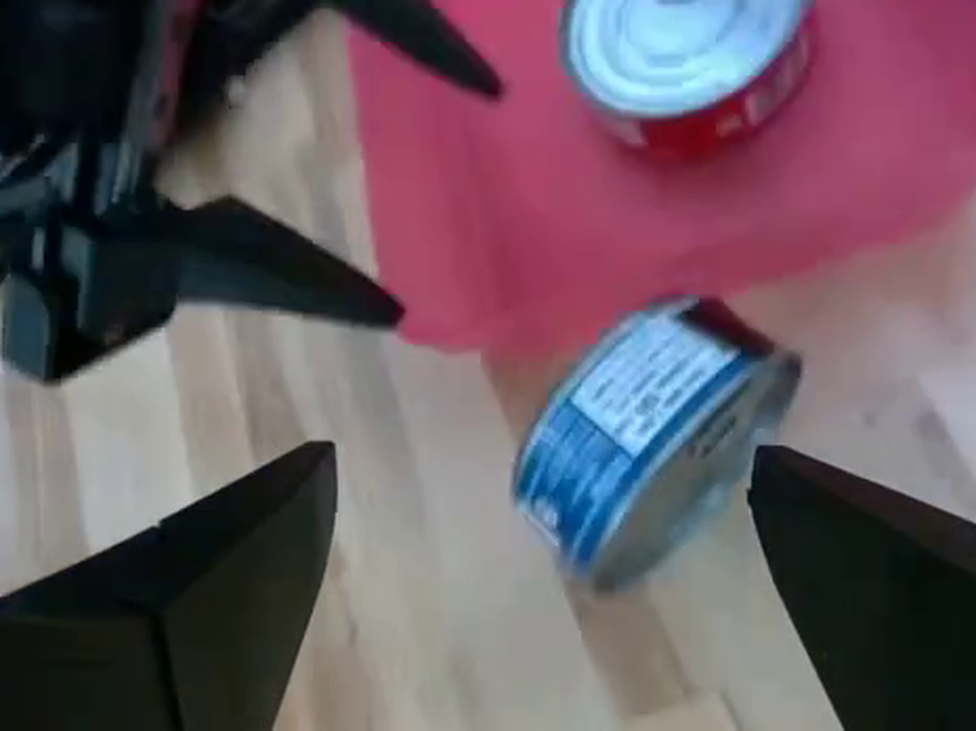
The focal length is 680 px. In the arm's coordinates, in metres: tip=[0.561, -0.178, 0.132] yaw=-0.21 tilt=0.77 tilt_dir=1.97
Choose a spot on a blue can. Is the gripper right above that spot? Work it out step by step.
Blue can: pixel (649, 437)
Going straight down, the gripper lands at: (639, 488)
Gap right in the picture ≈ 0.004 m
Gap up in the picture ≈ 0.011 m
Picture right, in the arm's axes = (cos(yaw), sin(yaw)) = (cos(-0.21), sin(-0.21)) = (0.978, -0.208)
Picture up, in the arm's axes = (-sin(yaw), cos(yaw)) = (0.208, 0.978)
Move = gap right × picture right + gap up × picture up = 0.004 × (0.978, -0.208) + 0.011 × (0.208, 0.978) = (0.006, 0.010) m
New position = tip + move = (0.561, -0.178) + (0.006, 0.010) = (0.567, -0.168) m
Length of the move = √(0.006² + 0.010²) = 0.012 m
Lined up (within 0.02 m)? 0.012 < 0.02, so yes
